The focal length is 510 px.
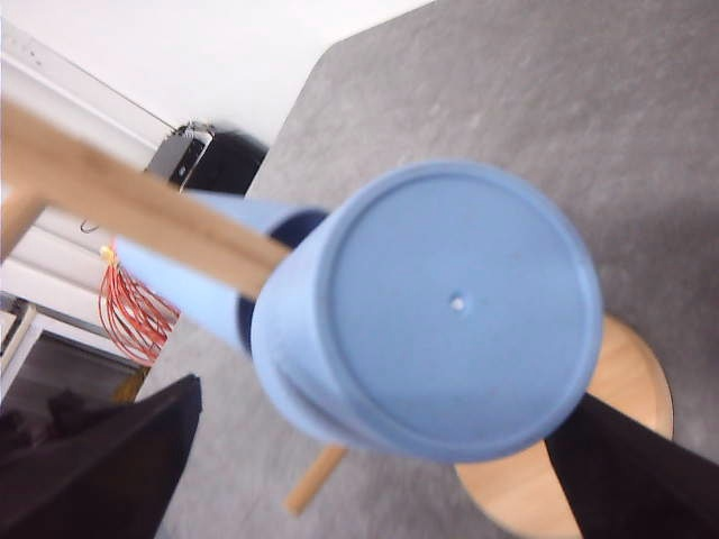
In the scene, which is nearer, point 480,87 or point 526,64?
point 526,64

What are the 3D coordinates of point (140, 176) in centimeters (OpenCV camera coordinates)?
(-8.0, -3.2, 17.9)

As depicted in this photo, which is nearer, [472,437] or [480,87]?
[472,437]

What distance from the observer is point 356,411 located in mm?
78

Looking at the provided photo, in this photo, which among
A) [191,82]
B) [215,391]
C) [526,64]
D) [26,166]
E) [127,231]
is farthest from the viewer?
[191,82]

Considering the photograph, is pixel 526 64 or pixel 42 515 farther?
pixel 526 64

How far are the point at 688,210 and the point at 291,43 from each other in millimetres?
891

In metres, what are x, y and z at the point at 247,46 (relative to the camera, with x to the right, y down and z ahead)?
(-0.272, -0.497, 1.144)

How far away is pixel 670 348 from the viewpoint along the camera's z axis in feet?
0.97

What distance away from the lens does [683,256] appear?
1.030 ft

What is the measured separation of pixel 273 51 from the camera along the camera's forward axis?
1097 millimetres

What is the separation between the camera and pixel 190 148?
5.761 ft

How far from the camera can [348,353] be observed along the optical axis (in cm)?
8.0

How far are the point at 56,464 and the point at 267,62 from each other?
119.8cm

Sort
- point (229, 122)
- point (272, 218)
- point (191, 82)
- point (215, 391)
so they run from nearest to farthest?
point (272, 218) → point (215, 391) → point (191, 82) → point (229, 122)

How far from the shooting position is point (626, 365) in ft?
0.97

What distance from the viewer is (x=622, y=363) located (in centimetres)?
29.9

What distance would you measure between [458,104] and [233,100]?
1.11 m

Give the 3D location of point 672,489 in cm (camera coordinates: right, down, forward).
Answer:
(4.5, 3.3, 7.6)

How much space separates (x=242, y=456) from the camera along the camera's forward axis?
0.56m

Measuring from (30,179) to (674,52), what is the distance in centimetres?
42.6

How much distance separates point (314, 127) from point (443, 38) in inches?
10.33

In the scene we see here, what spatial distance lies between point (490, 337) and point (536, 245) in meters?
0.02
